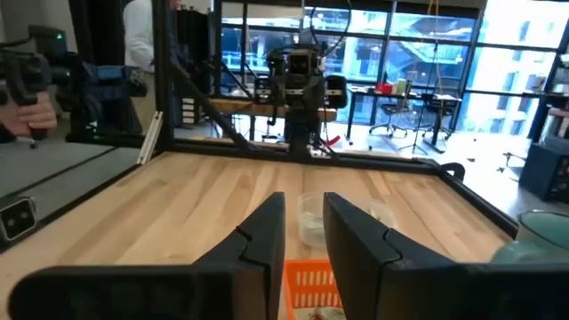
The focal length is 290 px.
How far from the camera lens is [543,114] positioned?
12.029ft

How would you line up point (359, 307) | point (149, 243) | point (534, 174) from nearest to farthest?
1. point (359, 307)
2. point (149, 243)
3. point (534, 174)

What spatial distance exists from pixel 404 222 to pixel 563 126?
13.266 ft

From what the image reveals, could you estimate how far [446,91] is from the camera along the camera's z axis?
3.93 meters

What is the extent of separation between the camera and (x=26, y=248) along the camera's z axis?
36.7cm

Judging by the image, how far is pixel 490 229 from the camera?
19.80 inches

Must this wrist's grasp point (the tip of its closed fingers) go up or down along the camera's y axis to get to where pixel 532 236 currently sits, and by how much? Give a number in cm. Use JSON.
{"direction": "down", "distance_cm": 6.6}

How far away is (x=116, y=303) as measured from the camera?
0.04 metres

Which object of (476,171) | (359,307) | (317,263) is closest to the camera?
(359,307)

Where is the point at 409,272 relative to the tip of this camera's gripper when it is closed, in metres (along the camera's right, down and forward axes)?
(0.014, 0.004, -0.053)

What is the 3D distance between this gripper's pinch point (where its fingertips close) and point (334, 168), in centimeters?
65.5

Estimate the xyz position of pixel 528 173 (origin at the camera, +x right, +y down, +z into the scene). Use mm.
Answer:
(2687, 165, 3134)

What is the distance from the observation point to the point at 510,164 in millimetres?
3666

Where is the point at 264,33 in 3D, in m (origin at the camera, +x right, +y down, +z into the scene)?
(-0.240, -1.645, 3.796)

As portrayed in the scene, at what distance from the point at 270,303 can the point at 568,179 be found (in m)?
3.97

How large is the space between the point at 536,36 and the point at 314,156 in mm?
4648

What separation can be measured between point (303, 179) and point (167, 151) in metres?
0.38

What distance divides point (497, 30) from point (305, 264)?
4.79 meters

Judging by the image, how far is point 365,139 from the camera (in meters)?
3.74

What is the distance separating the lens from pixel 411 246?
0.222ft

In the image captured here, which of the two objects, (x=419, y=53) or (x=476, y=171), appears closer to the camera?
(x=476, y=171)

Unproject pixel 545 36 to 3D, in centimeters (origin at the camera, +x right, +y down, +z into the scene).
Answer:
(339.9, -157.4, 371.8)

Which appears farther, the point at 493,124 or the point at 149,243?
the point at 493,124

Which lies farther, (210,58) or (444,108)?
(444,108)

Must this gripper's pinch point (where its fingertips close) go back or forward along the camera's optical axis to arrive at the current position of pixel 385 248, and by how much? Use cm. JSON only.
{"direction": "back", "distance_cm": 4.2}

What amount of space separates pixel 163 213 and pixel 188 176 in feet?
0.54

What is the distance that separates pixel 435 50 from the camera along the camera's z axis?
3853 mm
